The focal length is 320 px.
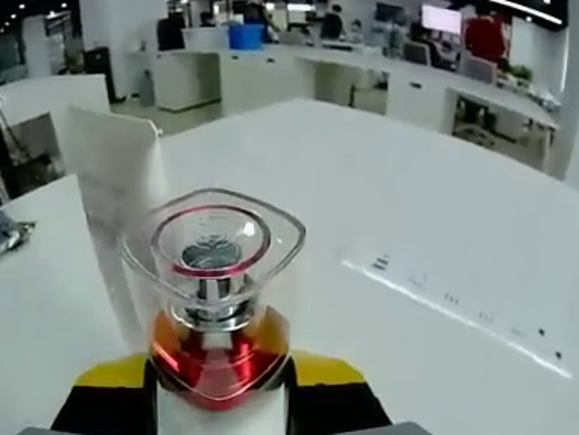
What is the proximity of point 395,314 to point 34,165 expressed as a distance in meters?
2.400

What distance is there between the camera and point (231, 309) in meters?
0.081

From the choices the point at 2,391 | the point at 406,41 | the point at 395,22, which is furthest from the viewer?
the point at 395,22

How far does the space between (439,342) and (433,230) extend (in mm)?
170

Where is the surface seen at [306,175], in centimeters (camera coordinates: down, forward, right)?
(-6.1, 47.3, 2.5)

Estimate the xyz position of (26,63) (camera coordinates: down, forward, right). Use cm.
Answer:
(-247.6, 329.8, -390.7)

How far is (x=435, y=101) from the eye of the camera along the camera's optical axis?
70.61 inches

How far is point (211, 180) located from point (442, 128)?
78.45 inches

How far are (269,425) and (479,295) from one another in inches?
9.31

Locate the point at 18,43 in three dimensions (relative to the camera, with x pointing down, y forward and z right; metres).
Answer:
(-2.774, 3.066, -3.959)

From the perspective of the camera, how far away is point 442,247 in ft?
1.134

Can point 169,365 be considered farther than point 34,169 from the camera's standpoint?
No

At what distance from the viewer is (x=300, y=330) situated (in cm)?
24.2

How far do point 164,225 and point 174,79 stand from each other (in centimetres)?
365.4

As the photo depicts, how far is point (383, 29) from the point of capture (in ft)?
15.049

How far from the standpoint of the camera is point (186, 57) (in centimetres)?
311.4

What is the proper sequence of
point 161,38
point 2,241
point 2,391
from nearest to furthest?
point 2,391
point 2,241
point 161,38

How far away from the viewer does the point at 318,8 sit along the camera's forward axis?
4.827 metres

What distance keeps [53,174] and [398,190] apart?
2.056 metres

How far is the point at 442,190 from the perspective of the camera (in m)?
0.466

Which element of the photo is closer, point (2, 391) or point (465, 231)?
point (2, 391)

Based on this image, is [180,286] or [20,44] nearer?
[180,286]

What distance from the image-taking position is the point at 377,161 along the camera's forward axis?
0.537 meters
